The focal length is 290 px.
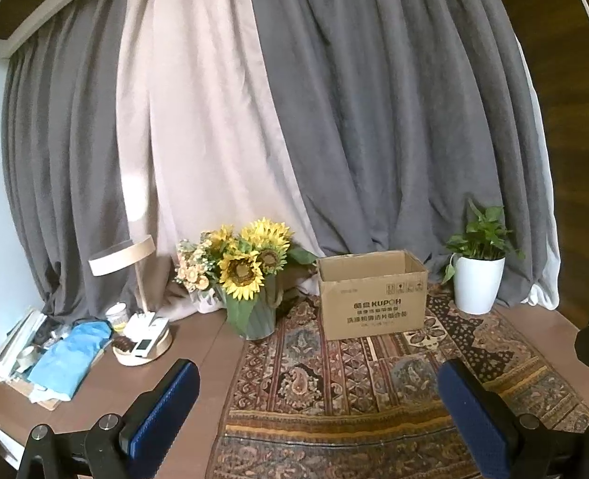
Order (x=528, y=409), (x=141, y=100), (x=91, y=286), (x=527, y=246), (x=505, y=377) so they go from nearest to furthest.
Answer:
(x=528, y=409) < (x=505, y=377) < (x=527, y=246) < (x=141, y=100) < (x=91, y=286)

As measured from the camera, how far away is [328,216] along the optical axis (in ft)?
2.488

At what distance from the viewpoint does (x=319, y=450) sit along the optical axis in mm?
344

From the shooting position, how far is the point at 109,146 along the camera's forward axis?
2.289 feet

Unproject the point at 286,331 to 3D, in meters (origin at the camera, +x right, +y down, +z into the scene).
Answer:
(-0.020, 0.225, 0.683)

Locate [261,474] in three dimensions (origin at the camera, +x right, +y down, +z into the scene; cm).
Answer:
(-5.7, 33.0, 31.1)

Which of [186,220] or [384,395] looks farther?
[186,220]

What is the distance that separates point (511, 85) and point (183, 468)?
1031mm

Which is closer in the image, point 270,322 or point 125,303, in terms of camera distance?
point 270,322

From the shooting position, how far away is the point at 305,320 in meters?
0.724

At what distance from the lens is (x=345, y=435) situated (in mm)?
363

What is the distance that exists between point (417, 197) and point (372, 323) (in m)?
0.330

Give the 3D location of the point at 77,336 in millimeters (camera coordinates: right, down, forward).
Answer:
(-689, 268, 681)

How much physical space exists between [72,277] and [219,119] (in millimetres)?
730

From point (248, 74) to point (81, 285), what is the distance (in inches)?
34.40

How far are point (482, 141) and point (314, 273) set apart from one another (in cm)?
58.7

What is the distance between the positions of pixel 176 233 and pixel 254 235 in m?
0.275

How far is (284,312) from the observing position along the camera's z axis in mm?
776

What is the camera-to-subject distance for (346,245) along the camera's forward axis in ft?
2.548

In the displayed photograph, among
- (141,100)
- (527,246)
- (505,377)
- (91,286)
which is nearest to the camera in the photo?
(505,377)

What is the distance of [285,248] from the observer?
0.621 meters

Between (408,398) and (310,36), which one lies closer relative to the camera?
(408,398)

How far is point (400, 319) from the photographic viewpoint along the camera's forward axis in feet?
1.950
